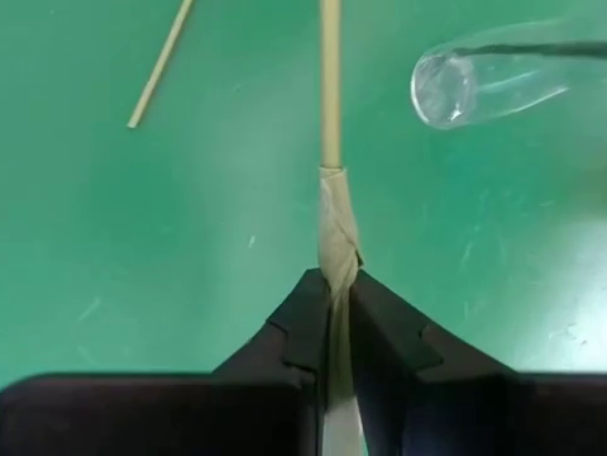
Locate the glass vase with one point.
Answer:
[482,76]

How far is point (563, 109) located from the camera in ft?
1.132

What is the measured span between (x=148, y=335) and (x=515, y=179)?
0.301 m

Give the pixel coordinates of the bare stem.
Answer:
[329, 76]

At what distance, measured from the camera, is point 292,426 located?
0.121 ft

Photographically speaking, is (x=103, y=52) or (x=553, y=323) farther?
(x=553, y=323)

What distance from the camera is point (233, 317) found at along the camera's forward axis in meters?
0.266

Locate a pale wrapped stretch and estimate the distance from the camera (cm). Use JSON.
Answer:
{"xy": [338, 253], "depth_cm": 9.9}

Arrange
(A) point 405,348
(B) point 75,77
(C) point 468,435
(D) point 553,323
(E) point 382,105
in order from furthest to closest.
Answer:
1. (D) point 553,323
2. (E) point 382,105
3. (B) point 75,77
4. (A) point 405,348
5. (C) point 468,435

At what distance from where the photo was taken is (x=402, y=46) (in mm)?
286

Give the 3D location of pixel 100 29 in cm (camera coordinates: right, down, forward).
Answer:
(-11.2, -11.0, 22.0)

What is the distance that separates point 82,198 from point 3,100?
0.207ft

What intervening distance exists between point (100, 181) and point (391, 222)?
19.5 cm

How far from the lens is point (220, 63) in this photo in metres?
0.244

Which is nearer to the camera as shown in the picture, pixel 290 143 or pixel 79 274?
pixel 79 274

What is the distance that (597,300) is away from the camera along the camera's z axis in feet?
1.278

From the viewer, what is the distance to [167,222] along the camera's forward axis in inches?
9.63

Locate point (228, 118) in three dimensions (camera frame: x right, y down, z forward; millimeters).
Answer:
(-47, -68, 250)

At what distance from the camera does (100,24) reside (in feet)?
0.721

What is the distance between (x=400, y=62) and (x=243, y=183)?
0.140 m
